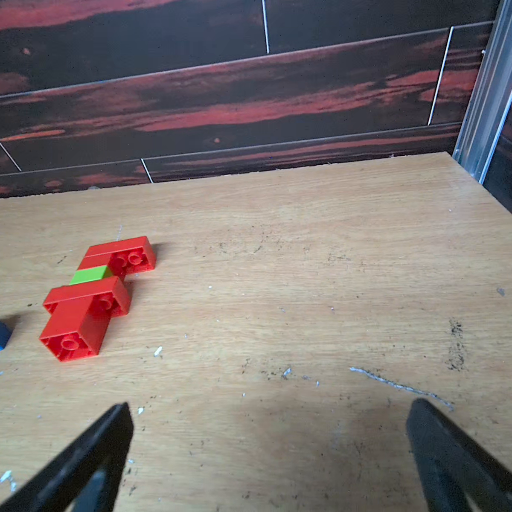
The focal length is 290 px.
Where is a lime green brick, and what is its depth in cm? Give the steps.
Position in the image: (91, 274)
Edge pixels: (73, 278), (110, 271)
Apparent span = √((110 − 73)² + (278 − 271)²) = 38 px
True span ≈ 3.5 cm
Depth = focal length × true span ÷ apparent span = 290 × 3.5 ÷ 38 = 26.7 cm
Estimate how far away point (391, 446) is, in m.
0.169
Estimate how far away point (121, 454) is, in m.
0.093
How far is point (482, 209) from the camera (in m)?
0.325
